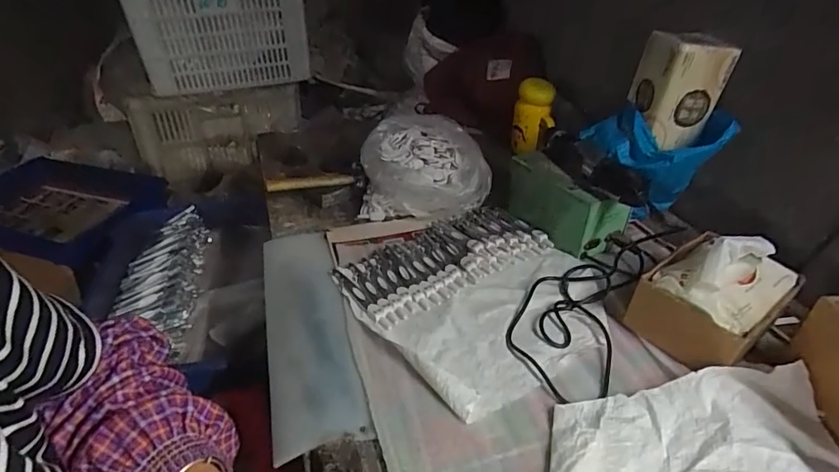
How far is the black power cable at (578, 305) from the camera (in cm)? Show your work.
Edges: (646, 235), (569, 403)
Physical span ≈ 22.5 cm
Span in the image = √((646 − 569)² + (403 − 235)²) = 185 px
Focal length ≈ 480 px
Distance from the camera = focal length × physical span / span in the image = 480 × 22.5 / 185 = 58.4 cm
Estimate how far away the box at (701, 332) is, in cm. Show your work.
Edges: (654, 265), (762, 336)
Physical span ≈ 14.1 cm
Span in the image = √((762 − 654)² + (336 − 265)²) = 129 px
Distance from the camera = focal length × physical span / span in the image = 480 × 14.1 / 129 = 52.5 cm
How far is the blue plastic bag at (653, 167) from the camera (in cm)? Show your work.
Edges: (632, 209), (739, 131)
Physical span ≈ 19.0 cm
Span in the image = √((739 − 632)² + (209 − 131)²) = 132 px
Distance from the camera = focal length × physical span / span in the image = 480 × 19.0 / 132 = 69.1 cm
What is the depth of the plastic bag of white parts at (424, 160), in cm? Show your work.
Edges: (362, 166), (489, 166)
Physical span ≈ 20.5 cm
Span in the image = 489 − 362 = 127 px
Distance from the camera = focal length × physical span / span in the image = 480 × 20.5 / 127 = 77.5 cm
